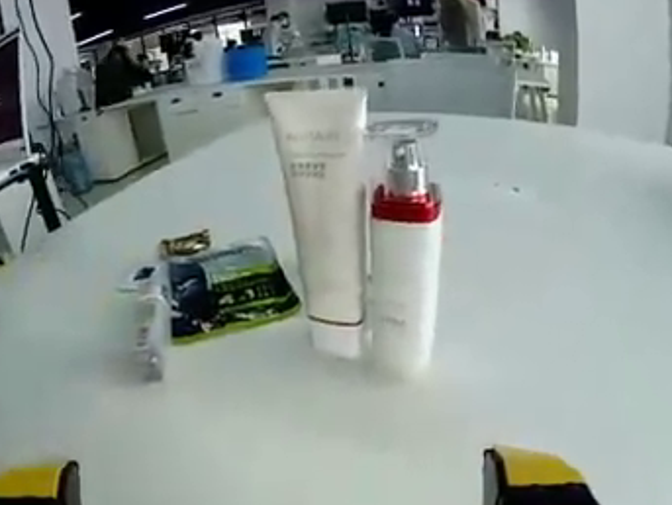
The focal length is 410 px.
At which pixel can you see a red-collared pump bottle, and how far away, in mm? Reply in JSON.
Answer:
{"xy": [404, 276], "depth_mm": 235}

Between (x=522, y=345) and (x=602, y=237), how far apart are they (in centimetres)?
24.4

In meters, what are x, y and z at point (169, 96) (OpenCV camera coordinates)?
(-1.221, -1.204, 2.785)

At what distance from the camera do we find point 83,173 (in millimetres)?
3285

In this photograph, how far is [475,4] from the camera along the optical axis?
10.866 feet

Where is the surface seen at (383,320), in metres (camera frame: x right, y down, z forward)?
(0.030, 0.042, 0.257)

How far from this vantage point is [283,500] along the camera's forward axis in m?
0.20

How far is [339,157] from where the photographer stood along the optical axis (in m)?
0.23

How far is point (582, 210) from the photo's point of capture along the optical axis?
0.49 metres

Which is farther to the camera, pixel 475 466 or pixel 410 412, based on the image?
pixel 410 412

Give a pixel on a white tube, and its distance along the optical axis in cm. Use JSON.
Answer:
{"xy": [318, 218], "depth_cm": 25.0}

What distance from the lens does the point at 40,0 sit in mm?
3067

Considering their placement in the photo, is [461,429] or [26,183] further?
[26,183]

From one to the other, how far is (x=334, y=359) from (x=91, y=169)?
392.2cm

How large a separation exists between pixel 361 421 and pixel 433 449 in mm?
50

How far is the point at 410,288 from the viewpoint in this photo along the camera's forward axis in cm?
23.8

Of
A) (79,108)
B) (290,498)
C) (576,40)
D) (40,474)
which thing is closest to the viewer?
(40,474)

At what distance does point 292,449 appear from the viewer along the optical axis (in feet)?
0.75

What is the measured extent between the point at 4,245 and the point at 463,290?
2160 millimetres
